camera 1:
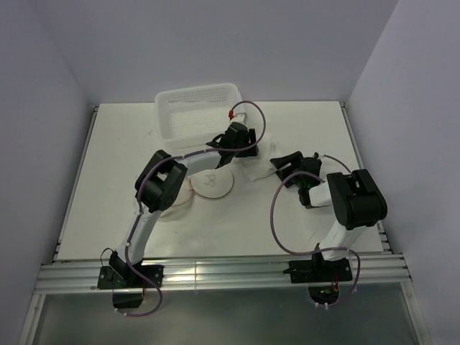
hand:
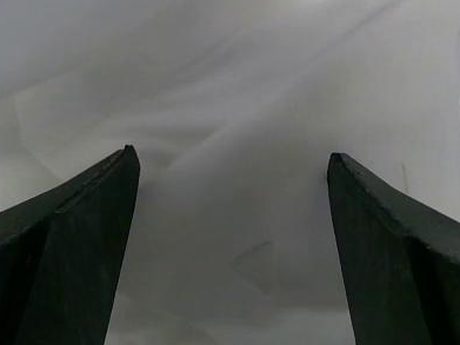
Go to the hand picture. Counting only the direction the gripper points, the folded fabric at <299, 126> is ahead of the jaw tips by 0.024 meters.
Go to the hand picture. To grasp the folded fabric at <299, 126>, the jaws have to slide right.
